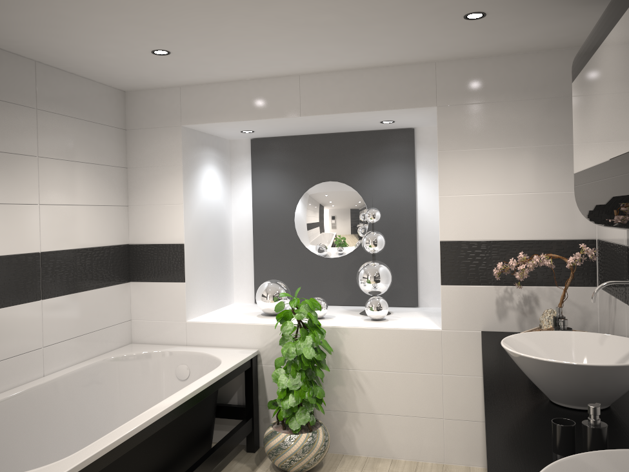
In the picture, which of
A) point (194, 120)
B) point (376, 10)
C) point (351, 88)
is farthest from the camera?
point (194, 120)

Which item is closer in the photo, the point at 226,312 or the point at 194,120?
the point at 194,120

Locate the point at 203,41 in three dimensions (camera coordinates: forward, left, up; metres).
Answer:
(3.02, 0.59, 1.04)

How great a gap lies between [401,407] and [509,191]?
1524mm

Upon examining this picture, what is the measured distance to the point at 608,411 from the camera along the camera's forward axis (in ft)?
6.89

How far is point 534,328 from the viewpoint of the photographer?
3.27 m

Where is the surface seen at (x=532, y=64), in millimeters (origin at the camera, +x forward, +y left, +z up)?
(3406, -1303, 1022)

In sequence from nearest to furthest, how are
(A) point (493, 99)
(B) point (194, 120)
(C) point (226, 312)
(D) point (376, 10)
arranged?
(D) point (376, 10) → (A) point (493, 99) → (B) point (194, 120) → (C) point (226, 312)

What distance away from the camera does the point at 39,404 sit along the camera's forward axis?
3191 mm

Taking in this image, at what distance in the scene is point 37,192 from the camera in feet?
10.9

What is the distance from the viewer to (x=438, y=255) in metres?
4.43

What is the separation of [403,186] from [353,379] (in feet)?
5.09

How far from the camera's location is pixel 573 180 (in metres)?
3.37

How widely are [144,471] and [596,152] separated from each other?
2.43 meters

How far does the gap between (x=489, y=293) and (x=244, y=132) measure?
2.19 meters

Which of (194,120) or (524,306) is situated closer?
(524,306)

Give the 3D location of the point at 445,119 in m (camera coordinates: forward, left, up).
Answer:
(3.55, -0.82, 0.73)

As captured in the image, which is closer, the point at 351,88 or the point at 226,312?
the point at 351,88

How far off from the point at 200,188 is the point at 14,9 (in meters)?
1.99

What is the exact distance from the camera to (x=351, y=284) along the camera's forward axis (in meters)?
4.60

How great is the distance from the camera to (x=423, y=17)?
9.04ft

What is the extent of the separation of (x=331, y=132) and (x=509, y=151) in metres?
1.54

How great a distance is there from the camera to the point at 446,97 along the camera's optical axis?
355 cm
